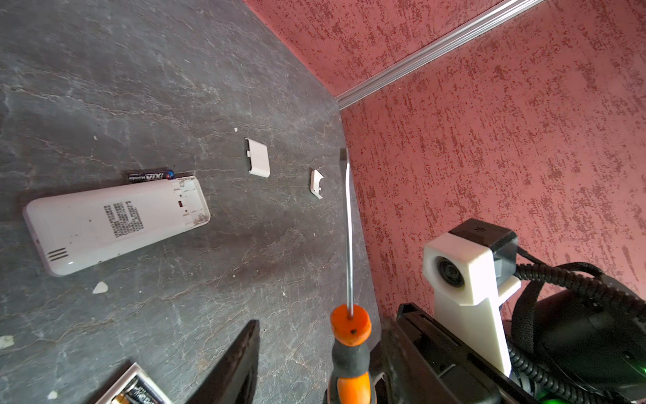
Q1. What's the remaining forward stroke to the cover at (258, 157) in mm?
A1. 297 mm.

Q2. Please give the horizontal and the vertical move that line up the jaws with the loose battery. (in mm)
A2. Left 165 mm, up 8 mm.

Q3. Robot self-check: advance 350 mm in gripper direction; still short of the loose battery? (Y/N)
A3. N.

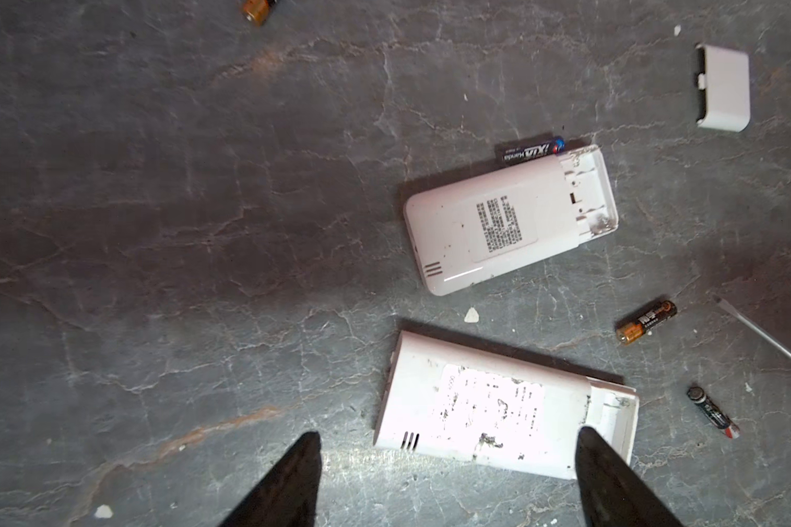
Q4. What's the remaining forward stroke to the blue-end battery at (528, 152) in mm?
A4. 150 mm.

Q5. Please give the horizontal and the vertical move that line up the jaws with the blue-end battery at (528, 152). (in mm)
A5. Right 50 mm, up 42 mm.

